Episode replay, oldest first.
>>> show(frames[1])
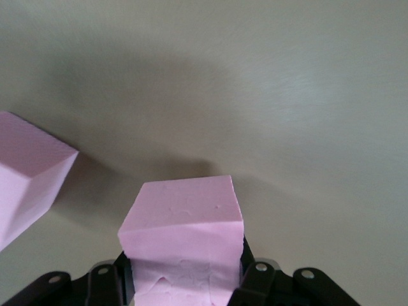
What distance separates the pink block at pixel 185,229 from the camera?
~11.6 centimetres
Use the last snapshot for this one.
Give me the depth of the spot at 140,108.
~18.9 centimetres
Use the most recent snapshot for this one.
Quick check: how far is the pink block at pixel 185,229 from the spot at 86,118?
~12.8 centimetres
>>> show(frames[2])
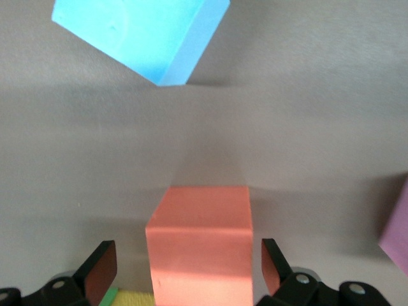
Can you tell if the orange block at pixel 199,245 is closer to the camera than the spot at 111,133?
yes
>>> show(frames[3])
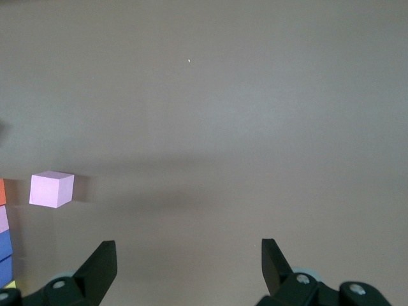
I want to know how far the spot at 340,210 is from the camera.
~57.0 centimetres
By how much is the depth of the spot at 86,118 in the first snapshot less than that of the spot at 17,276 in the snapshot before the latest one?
5.8 centimetres
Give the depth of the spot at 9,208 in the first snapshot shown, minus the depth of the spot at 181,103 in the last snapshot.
-40.9 centimetres
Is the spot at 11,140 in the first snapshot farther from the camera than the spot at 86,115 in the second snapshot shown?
no
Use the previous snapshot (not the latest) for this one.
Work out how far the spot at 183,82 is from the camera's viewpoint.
~16.6 centimetres
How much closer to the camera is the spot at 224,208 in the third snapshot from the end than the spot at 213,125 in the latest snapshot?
43.1 centimetres
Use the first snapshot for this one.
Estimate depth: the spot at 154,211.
~13.3 centimetres
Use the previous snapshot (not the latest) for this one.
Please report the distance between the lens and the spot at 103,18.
~11.2 centimetres
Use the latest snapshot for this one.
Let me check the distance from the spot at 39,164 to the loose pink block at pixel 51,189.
~10.0 centimetres
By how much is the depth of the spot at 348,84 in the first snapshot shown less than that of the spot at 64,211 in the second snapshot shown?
3.2 centimetres
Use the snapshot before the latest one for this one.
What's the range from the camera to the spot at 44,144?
~20.2 centimetres
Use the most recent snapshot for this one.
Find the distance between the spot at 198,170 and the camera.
~56.7 centimetres
